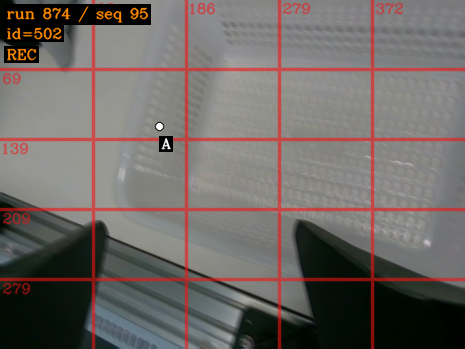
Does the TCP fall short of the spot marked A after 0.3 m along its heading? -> no
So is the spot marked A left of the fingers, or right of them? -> Looks like left.
